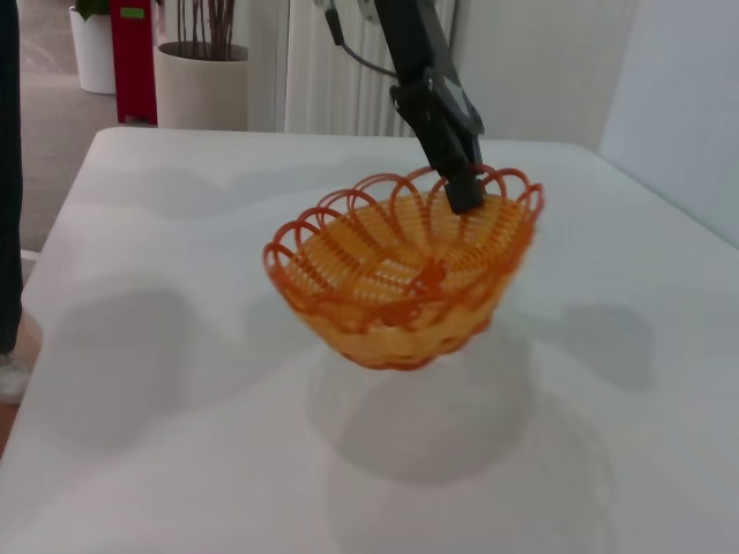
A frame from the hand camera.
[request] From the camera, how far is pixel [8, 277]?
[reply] About 143.8 centimeters
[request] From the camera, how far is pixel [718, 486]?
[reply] About 36.8 centimeters
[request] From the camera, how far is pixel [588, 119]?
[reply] About 121.0 centimeters
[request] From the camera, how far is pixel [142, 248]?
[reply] About 55.4 centimeters
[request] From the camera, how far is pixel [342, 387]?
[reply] About 41.5 centimeters
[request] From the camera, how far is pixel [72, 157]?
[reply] About 283.8 centimeters
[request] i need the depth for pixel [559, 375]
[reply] About 44.7 centimeters
